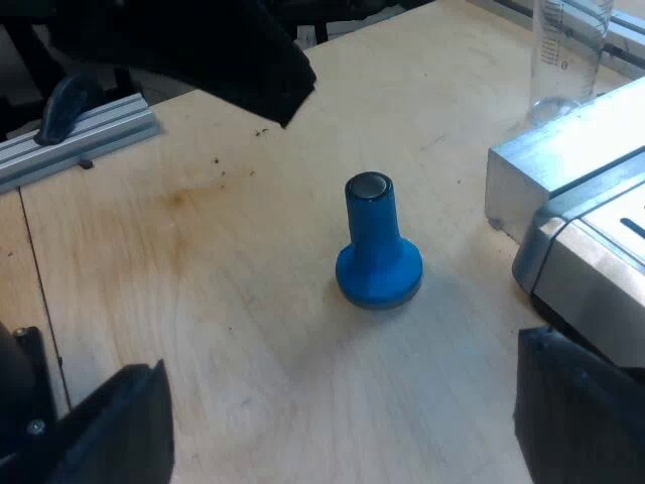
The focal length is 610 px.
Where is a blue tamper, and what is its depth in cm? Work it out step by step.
Position in the image: (379, 267)
Opposite edges: (378, 173), (378, 308)
Apparent size = 308 - 173 = 135 px
Physical size ≈ 7.5 cm
Depth = focal length · physical size / apparent size = 610 · 7.5 / 135 = 33.9 cm
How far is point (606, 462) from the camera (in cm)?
8.2
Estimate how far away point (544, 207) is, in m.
0.312
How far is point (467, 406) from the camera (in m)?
0.297
